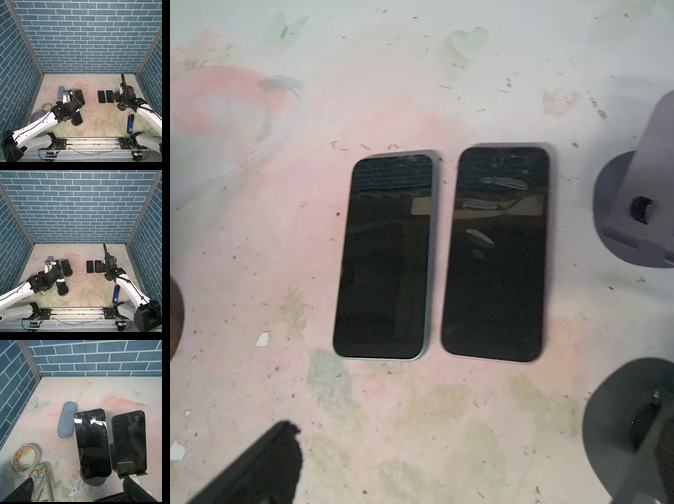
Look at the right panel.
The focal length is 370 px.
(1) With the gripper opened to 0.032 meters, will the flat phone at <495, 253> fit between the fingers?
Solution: No
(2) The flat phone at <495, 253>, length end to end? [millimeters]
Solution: 146 millimeters
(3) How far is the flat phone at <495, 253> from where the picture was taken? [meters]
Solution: 0.263 meters
